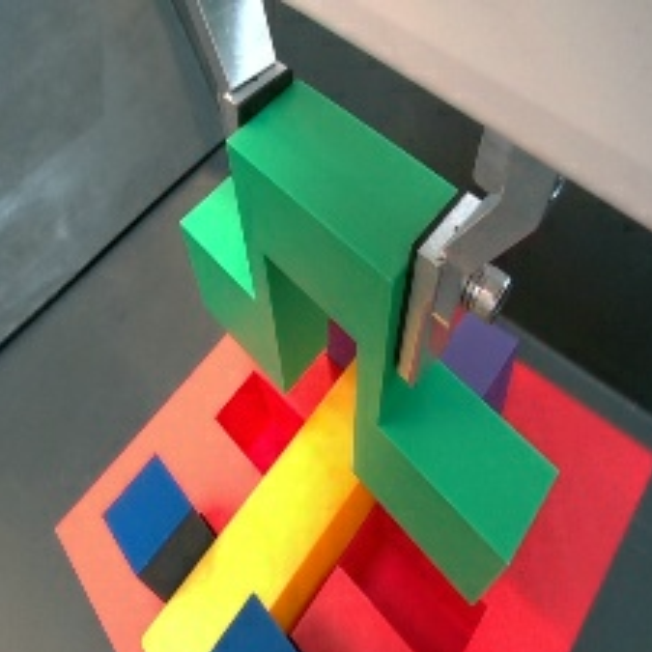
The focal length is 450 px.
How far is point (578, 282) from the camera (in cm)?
27.8
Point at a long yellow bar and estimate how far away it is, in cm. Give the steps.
Pixel: (291, 531)
Edge pixels: (234, 520), (321, 583)
Span in the image = sqrt((321 - 234)**2 + (583 - 520)**2) = 107 px
Physical span ~ 4.8 cm
Depth = focal length * physical span / span in the image = 450 * 4.8 / 107 = 20.2 cm
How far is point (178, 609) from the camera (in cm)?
19.6
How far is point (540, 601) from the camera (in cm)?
19.9
